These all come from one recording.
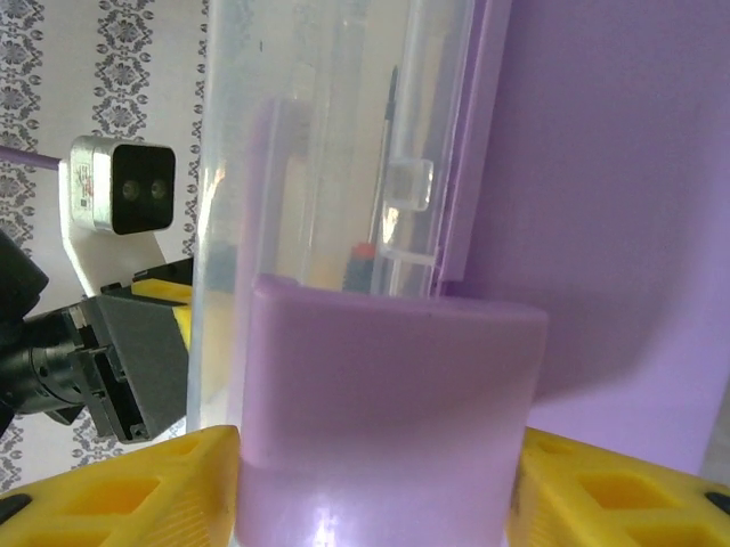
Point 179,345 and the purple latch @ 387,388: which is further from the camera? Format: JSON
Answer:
{"estimate": "point 179,345"}
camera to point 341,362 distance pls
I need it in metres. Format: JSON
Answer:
{"estimate_m": 0.072}
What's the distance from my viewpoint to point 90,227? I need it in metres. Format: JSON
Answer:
{"estimate_m": 0.201}
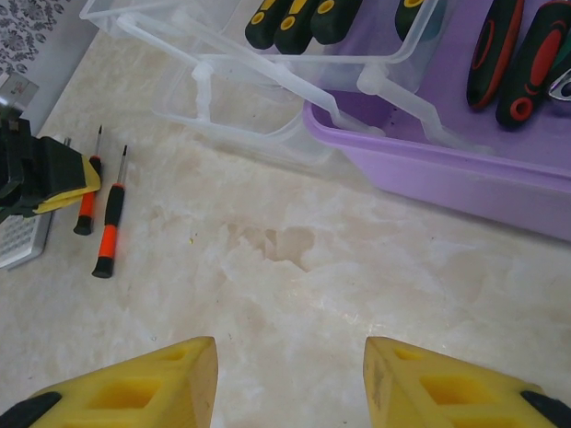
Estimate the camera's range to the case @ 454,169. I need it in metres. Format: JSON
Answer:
{"estimate_m": 0.130}
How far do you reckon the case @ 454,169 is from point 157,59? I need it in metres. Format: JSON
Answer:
{"estimate_m": 0.410}
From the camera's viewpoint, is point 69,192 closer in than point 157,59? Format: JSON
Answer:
{"estimate": true}
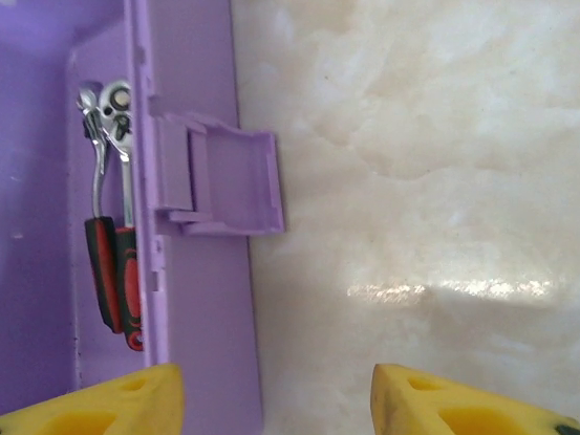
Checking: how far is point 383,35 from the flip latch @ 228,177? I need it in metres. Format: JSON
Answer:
{"estimate_m": 0.086}
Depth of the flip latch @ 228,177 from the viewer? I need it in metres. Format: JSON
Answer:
{"estimate_m": 0.173}
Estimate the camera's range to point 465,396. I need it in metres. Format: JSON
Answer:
{"estimate_m": 0.073}
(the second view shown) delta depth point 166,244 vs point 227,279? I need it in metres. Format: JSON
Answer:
{"estimate_m": 0.048}
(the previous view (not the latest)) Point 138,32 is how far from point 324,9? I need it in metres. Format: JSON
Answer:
{"estimate_m": 0.100}
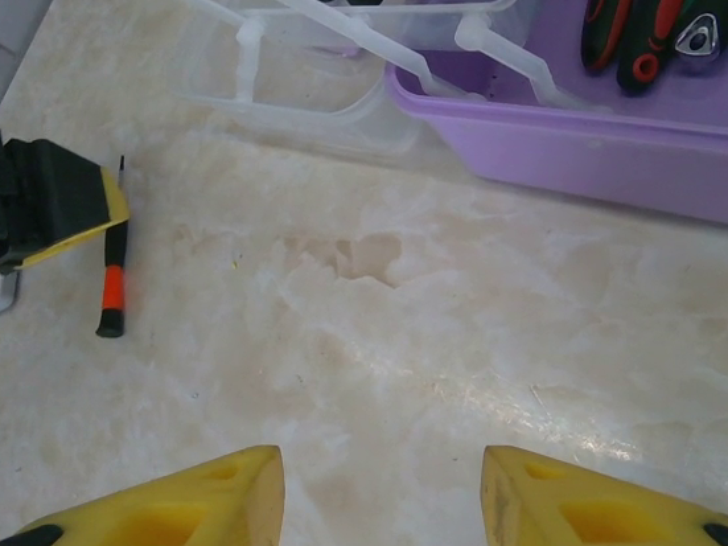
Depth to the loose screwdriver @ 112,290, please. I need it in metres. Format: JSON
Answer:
{"estimate_m": 0.348}
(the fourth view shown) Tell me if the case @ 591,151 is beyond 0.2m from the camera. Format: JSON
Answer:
{"estimate": false}
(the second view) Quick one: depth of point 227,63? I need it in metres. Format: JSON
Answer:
{"estimate_m": 0.184}
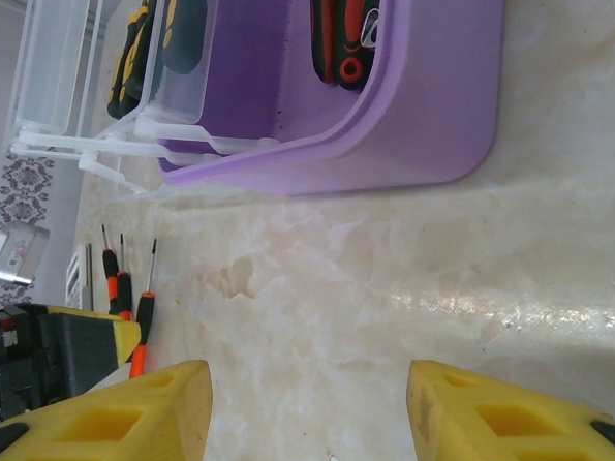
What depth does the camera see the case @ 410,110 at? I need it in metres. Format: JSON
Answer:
{"estimate_m": 0.107}
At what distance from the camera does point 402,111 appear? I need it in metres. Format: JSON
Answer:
{"estimate_m": 0.104}
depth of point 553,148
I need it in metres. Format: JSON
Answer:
{"estimate_m": 0.134}
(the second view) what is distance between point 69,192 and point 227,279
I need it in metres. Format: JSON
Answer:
{"estimate_m": 0.194}
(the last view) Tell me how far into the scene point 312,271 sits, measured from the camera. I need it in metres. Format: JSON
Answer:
{"estimate_m": 0.216}
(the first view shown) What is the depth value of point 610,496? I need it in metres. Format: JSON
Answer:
{"estimate_m": 0.071}
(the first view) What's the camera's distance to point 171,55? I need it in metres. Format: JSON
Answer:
{"estimate_m": 0.649}
